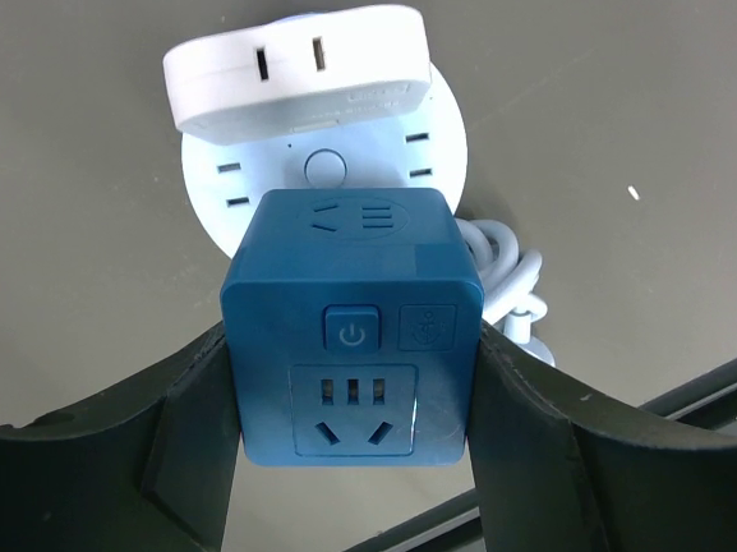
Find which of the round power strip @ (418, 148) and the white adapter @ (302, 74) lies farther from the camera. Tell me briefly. Probably the round power strip.
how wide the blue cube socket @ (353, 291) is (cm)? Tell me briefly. Close to 5.8 cm.
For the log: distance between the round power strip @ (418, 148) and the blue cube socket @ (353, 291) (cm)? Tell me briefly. About 8.2 cm.
